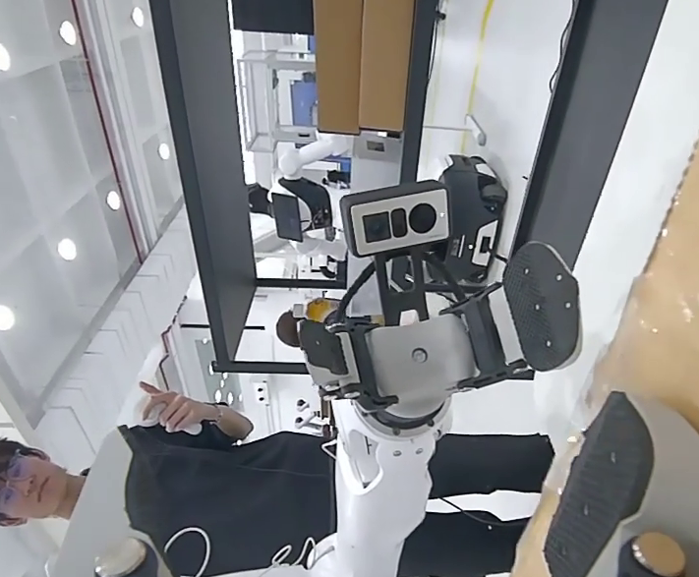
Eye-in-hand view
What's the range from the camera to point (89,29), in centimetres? 476 cm
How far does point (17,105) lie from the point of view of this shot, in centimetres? 433 cm
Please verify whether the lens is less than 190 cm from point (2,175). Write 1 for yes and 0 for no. 0
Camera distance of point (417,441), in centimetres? 35 cm
